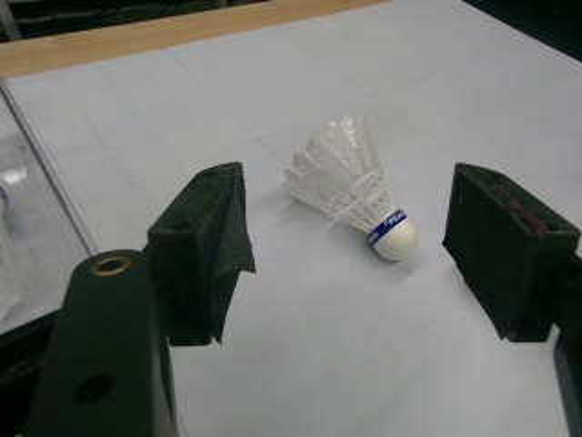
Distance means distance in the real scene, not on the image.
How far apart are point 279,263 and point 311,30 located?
303 mm

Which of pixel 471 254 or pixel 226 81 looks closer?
pixel 471 254

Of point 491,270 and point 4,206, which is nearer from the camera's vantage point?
point 491,270

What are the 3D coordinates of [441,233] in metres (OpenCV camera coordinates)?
(0.093, 0.010, 0.237)

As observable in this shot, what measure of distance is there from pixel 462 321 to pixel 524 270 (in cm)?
13.7

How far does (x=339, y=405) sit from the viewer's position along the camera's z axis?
0.17 metres

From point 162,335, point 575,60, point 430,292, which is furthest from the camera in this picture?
point 575,60

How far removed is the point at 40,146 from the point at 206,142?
4.00 inches

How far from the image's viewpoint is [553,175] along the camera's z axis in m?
0.28

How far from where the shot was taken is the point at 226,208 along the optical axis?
96mm

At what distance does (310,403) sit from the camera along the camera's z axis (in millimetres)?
167

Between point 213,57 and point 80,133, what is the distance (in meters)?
0.14

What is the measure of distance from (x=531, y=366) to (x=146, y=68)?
34.5 cm

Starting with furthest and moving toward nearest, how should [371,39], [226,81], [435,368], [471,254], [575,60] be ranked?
1. [575,60]
2. [371,39]
3. [226,81]
4. [435,368]
5. [471,254]

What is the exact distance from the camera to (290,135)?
29.1 centimetres

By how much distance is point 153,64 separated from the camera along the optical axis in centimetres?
34.3

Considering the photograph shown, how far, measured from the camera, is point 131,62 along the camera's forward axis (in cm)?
34.1

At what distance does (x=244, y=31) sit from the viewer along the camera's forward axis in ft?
1.31

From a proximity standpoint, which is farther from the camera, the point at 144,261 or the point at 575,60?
the point at 575,60

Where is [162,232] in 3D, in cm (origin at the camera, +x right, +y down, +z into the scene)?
(-2.4, 0.3, 7.7)

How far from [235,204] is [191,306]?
0.03 m

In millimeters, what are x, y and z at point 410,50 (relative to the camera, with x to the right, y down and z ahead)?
(127, -179, 408)

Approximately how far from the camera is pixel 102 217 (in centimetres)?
22.7
